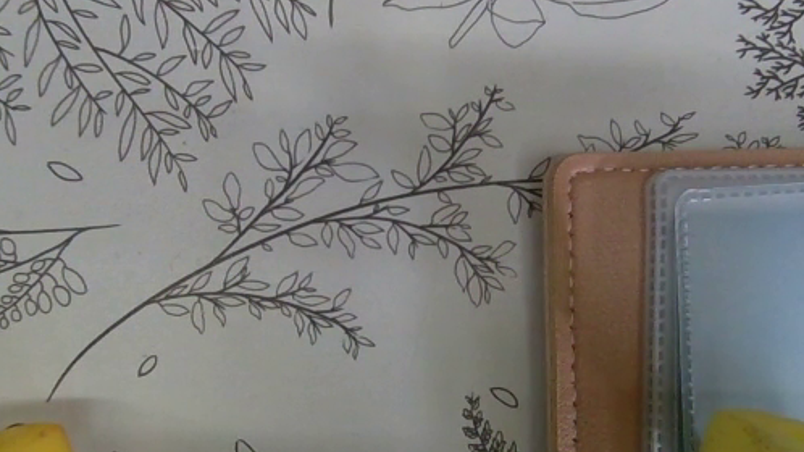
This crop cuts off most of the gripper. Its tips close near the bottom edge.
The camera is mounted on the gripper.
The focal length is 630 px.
Prompt: For the next grasp on the card holder at <598, 362>, shift left or shift right? Tell me briefly.
Response: That's right.

Prompt: How far ahead, along the approach direction, is the card holder at <598, 362> from the gripper fingers? Tell me briefly.
Response: 11 millimeters in the pointing direction.

